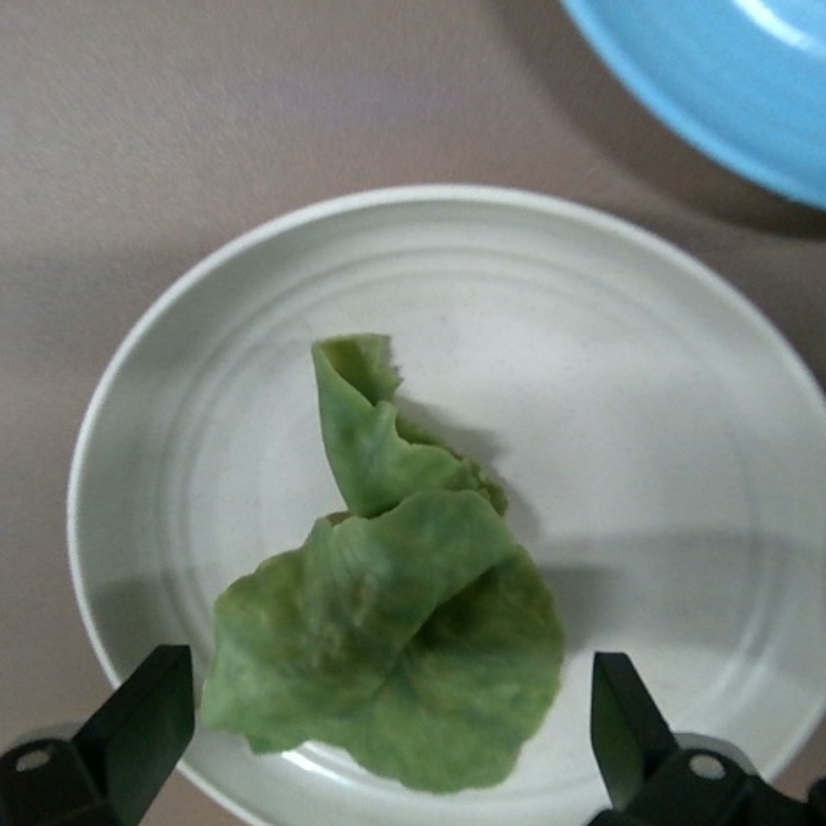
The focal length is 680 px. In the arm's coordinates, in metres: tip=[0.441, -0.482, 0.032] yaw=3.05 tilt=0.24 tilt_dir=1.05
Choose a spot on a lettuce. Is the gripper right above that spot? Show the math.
Lettuce: pixel (396, 615)
Where the gripper would land: (398, 663)
Error right in the picture: about 0.001 m
Error up in the picture: about 0.015 m
Picture right, in the arm's axes = (cos(yaw), sin(yaw)) = (cos(3.05), sin(3.05)) = (-0.996, 0.091)
Picture up, in the arm's axes = (-sin(yaw), cos(yaw)) = (-0.091, -0.996)
Move = error right * picture right + error up * picture up = 0.001 * (-0.996, 0.091) + 0.015 * (-0.091, -0.996) = (-0.002, -0.015) m
Target = tip + move = (0.441, -0.482) + (-0.002, -0.015) = (0.439, -0.497) m
Length of the move = sqrt((-0.002)^2 + (-0.015)^2) = 0.015 m
Lined up (within 0.02 m)? 0.015 < 0.02, so yes
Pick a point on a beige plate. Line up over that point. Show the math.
Beige plate: pixel (657, 455)
Where the gripper would land: (398, 663)
Error right in the picture: about 0.065 m
Error up in the picture: about 0.049 m
Picture right, in the arm's axes = (cos(yaw), sin(yaw)) = (cos(3.05), sin(3.05)) = (-0.996, 0.091)
Picture up, in the arm's axes = (-sin(yaw), cos(yaw)) = (-0.091, -0.996)
Move = error right * picture right + error up * picture up = 0.065 * (-0.996, 0.091) + 0.049 * (-0.091, -0.996) = (-0.069, -0.043) m
Target = tip + move = (0.441, -0.482) + (-0.069, -0.043) = (0.372, -0.525) m
Length of the move = sqrt((-0.069)^2 + (-0.043)^2) = 0.081 m
Lined up to begin with (within 0.02 m)? 0.081 >= 0.02, so no
